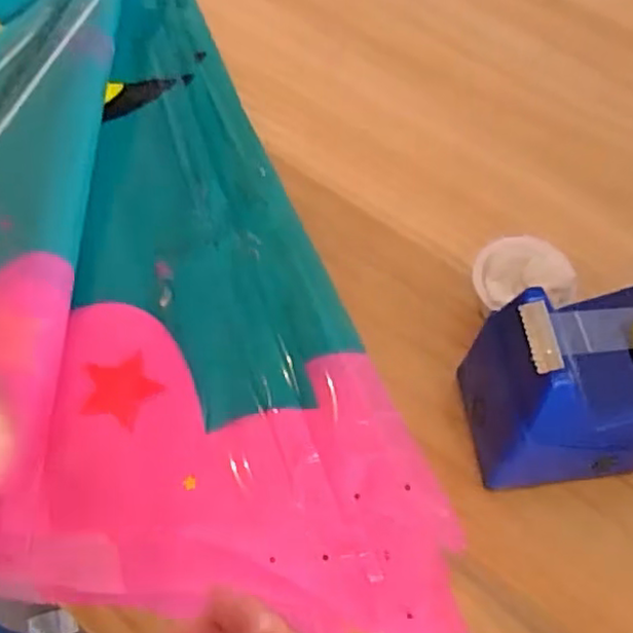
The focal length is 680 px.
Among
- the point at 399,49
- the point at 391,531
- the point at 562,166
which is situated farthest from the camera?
the point at 399,49

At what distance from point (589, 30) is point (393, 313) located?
0.921ft

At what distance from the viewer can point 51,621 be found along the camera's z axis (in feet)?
2.56

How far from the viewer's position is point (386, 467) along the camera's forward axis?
314 mm

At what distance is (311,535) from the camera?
12.01 inches

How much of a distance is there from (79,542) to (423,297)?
22.4 cm

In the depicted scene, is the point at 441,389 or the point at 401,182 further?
the point at 401,182

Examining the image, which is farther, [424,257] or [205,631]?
[424,257]

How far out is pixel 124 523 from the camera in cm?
31.9

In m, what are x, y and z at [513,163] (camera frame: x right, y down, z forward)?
(0.127, -0.094, 0.451)

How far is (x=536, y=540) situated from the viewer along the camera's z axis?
0.32 metres

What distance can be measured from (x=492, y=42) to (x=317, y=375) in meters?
0.30

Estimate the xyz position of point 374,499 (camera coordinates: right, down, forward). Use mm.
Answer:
(27, 87, 310)

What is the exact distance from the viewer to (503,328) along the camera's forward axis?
29.7 centimetres

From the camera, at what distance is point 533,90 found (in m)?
0.48

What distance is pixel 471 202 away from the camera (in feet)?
1.43

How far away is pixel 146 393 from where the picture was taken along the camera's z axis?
1.184 feet

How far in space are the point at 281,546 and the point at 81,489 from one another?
105mm

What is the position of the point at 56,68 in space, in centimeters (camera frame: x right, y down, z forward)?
(-15.7, -14.6, 45.2)

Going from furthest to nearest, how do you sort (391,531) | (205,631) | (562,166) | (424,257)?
(562,166), (424,257), (391,531), (205,631)

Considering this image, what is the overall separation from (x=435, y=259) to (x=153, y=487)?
0.675 ft

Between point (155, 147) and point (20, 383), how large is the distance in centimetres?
17.8

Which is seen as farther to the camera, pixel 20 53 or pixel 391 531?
pixel 20 53
